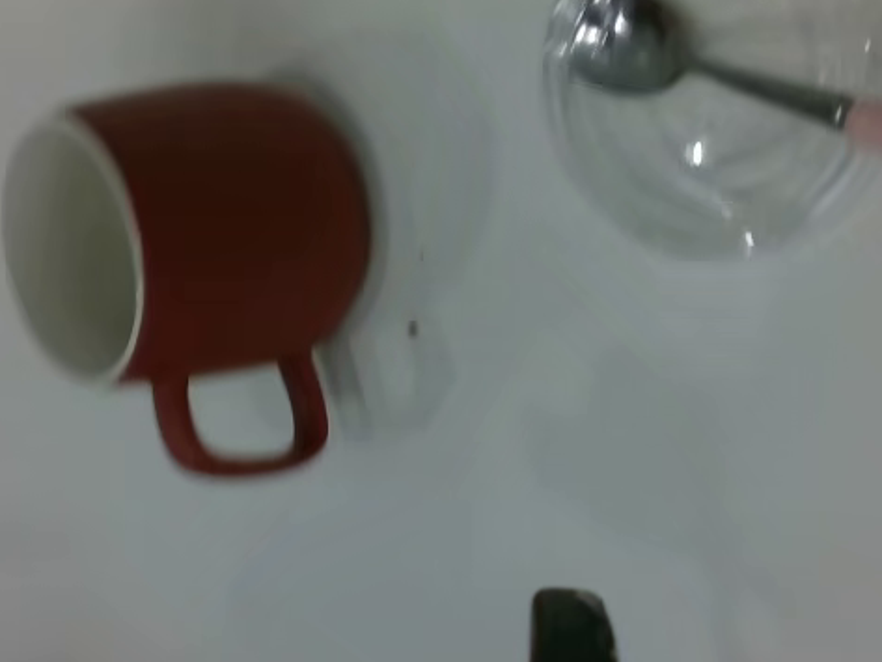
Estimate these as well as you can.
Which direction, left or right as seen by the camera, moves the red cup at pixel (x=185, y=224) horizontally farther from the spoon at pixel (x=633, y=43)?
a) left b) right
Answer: a)
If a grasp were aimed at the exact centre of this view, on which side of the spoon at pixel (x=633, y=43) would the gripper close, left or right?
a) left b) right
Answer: a)
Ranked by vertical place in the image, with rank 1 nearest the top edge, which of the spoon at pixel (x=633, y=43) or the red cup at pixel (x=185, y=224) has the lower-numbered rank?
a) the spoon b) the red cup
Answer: a)
